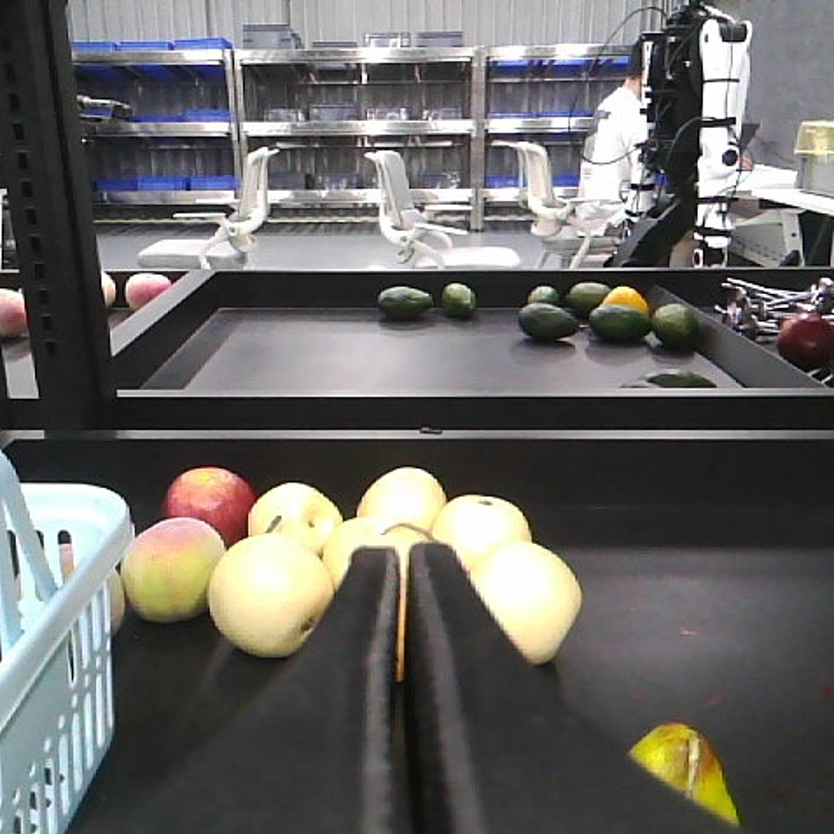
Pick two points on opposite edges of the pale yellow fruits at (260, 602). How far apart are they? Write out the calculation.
Actual span ≈ 7.8 cm
Edge pixels: (233, 643), (300, 545)
Span in the image = √((300 - 233)² + (643 - 545)²) = 119 px
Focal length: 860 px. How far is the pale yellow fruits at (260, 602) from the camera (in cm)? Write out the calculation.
Depth = focal length · actual span / span in the image = 860 · 7.8 / 119 = 56.4 cm
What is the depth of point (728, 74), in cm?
216.5
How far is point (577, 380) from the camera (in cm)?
118.2
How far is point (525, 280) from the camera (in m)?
1.597
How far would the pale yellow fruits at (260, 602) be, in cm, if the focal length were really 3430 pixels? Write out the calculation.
Depth = focal length · actual span / span in the image = 3430 · 7.8 / 119 = 224.8 cm
